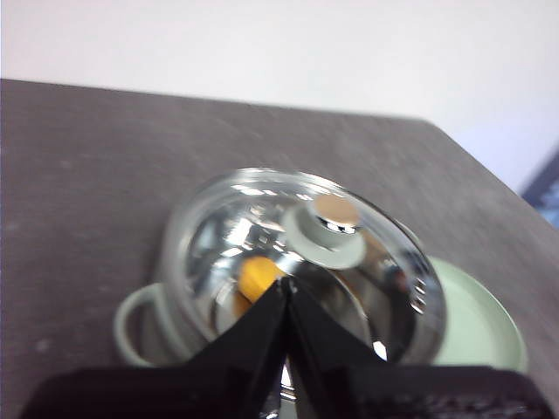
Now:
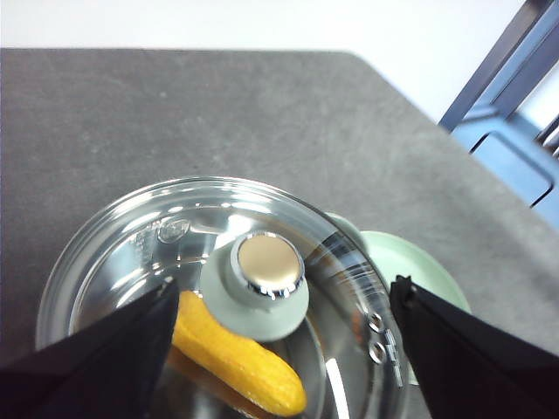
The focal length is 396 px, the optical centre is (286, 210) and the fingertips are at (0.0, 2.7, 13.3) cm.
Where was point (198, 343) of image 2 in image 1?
[259, 285]
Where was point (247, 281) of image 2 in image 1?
[319, 218]
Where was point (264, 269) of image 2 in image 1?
[332, 214]
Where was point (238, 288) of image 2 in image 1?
[312, 224]
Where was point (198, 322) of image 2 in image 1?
[265, 272]
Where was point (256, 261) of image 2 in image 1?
[327, 209]
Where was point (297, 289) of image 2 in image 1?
[354, 234]
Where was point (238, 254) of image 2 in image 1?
[314, 204]
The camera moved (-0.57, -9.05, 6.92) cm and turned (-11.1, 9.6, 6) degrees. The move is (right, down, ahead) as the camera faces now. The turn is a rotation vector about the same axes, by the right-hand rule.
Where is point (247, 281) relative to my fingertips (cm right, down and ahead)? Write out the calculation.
Match in image 1: (319, 218)
Lens distortion: small
Without the rotation = (319, 218) rotated by (11.1, -9.6, -6) degrees = (249, 140)
Shift in y = 140 - 281 = -141 px
Pixels from centre = 140 - 210 = -70 px
Depth = (focal length · move down - pixels from centre · move ahead) / shift = (396 · (-9.05) - (-70) · 6.92) / (-141) = (-3583.8 - (-484.4)) / (-141) = -3099.4 / (-141) = 22.0 cm
Right of the camera = (x - centre x) · depth / focal length = (247 - 286) · 22.0 / 396 = -2.2 cm
Down from the camera = (y - centre y) · depth / focal length = (281 - 210) · 22.0 / 396 = 3.9 cm
Offset = (right, down, depth) - fingertips = (-2.2, 3.9, 22.0) - (0.0, 2.7, 13.3) = (-2.2, 1.2, 8.7) cm
Between the fingers? no
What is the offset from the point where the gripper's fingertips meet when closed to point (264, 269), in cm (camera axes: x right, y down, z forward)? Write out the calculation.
Match in image 1: (332, 214)
Lens distortion: small
Without the rotation = (332, 214) rotated by (11.1, -9.6, -6) degrees = (262, 135)
Shift in y = 135 - 269 = -134 px
Pixels from centre = 135 - 210 = -75 px
Depth = (focal length · move down - pixels from centre · move ahead) / shift = (396 · (-9.05) - (-75) · 6.92) / (-134) = (-3583.8 - (-519)) / (-134) = -3064.8 / (-134) = 22.9 cm
Right of the camera = (x - centre x) · depth / focal length = (264 - 286) · 22.9 / 396 = -1.3 cm
Down from the camera = (y - centre y) · depth / focal length = (269 - 210) · 22.9 / 396 = 3.4 cm
Offset = (right, down, depth) - fingertips = (-1.3, 3.4, 22.9) - (0.0, 2.7, 13.3) = (-1.3, 0.7, 9.6) cm
Between the fingers? no
